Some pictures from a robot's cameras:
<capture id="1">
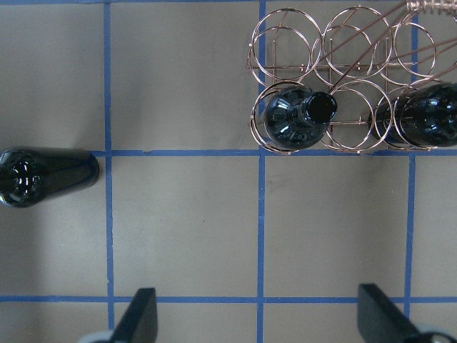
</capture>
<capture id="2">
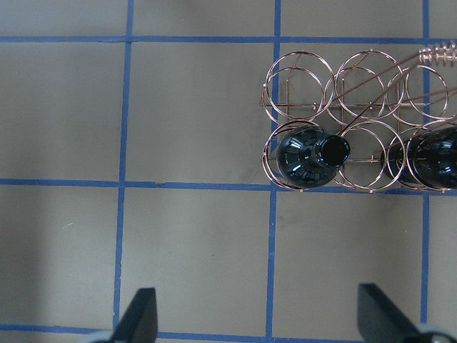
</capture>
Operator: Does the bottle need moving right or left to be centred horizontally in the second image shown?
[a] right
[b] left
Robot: [b]
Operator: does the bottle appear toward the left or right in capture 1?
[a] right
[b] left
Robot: [b]
